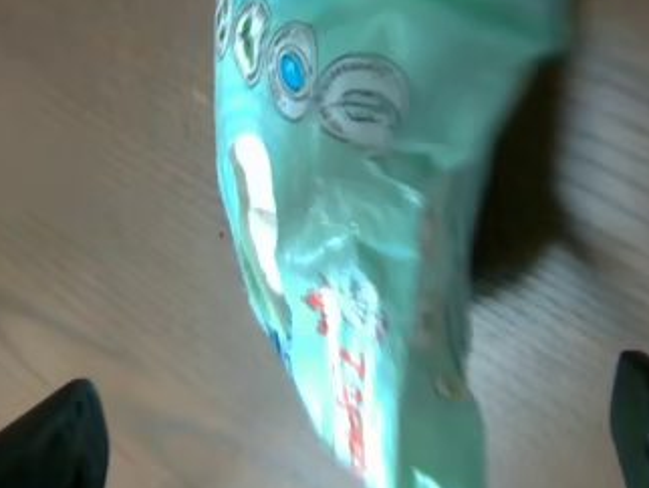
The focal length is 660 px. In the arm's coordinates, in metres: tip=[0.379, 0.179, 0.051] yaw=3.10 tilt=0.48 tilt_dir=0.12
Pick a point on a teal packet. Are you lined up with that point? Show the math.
Teal packet: pixel (392, 15)
Going straight down, the gripper lands at: (382, 352)
Error right in the picture: about -0.007 m
Error up in the picture: about 0.052 m
Picture right, in the arm's axes = (cos(yaw), sin(yaw)) = (cos(3.10), sin(3.10)) = (-0.999, 0.042)
Picture up, in the arm's axes = (-sin(yaw), cos(yaw)) = (-0.042, -0.999)
Move = error right * picture right + error up * picture up = -0.007 * (-0.999, 0.042) + 0.052 * (-0.042, -0.999) = (0.005, -0.052) m
Goal = tip + move = (0.379, 0.179) + (0.005, -0.052) = (0.384, 0.127) m
Distance to move = sqrt(0.005^2 + (-0.052)^2) = 0.052 m
Lined up (within 0.02 m)? 0.052 >= 0.02, so no
